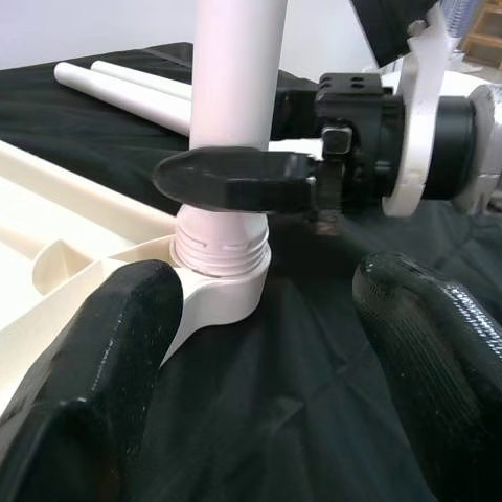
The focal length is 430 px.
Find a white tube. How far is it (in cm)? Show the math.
Location: (139, 104)
Edges: (119, 106), (129, 82)
Span in pixels = sqrt((129 - 119)^2 + (106 - 82)^2) = 26 px
True span ≈ 2.6 cm
Depth = focal length * true span / span in pixels = 430 * 2.6 / 26 = 43.0 cm
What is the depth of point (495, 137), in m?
0.157
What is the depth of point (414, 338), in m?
0.072
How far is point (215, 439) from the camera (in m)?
0.182
